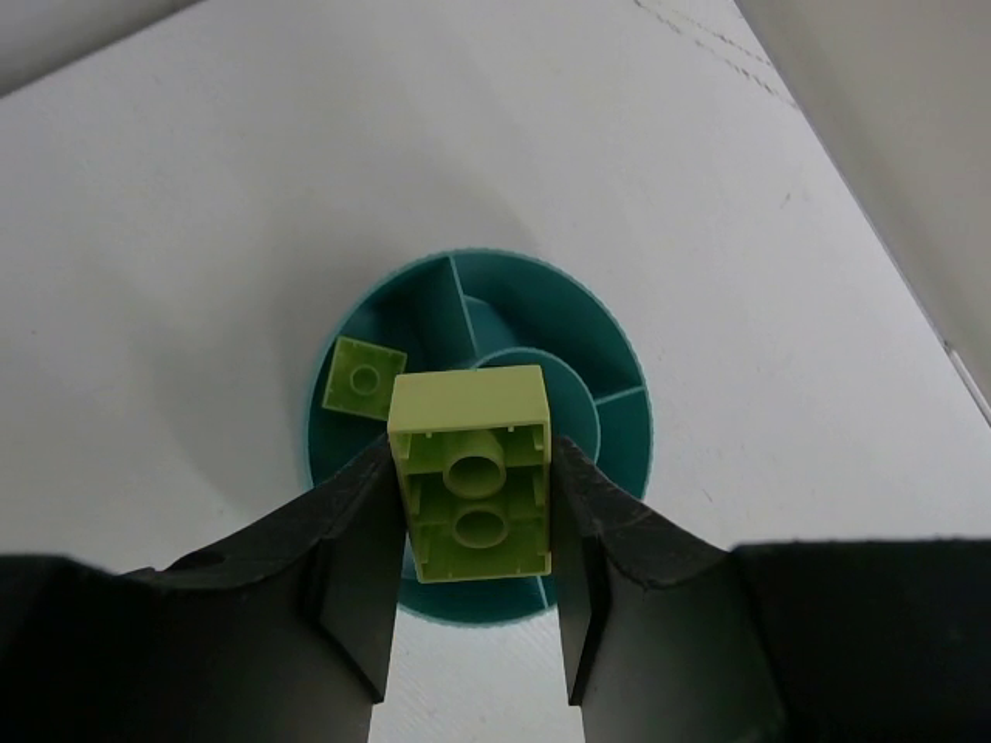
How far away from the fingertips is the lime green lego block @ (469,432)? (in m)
about 0.021 metres

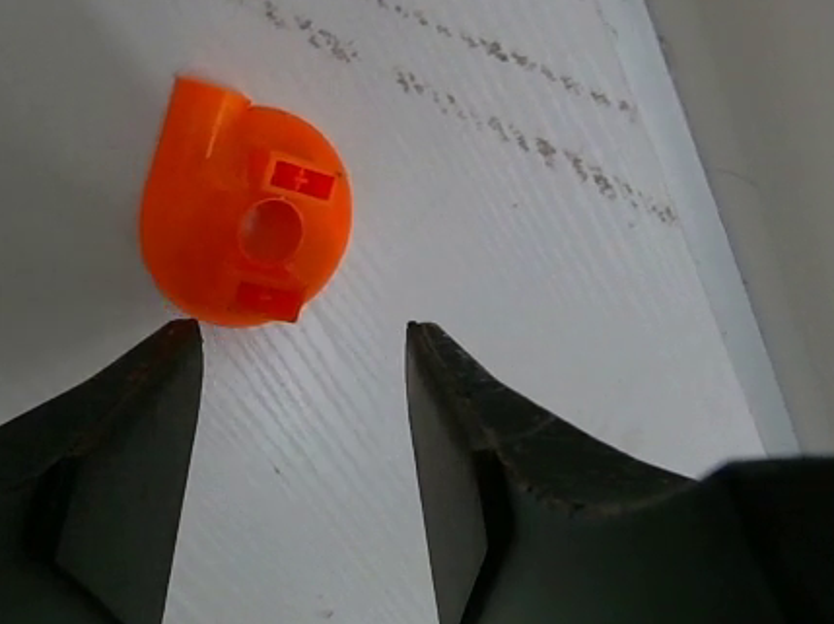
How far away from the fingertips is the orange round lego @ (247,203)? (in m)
about 0.028 metres

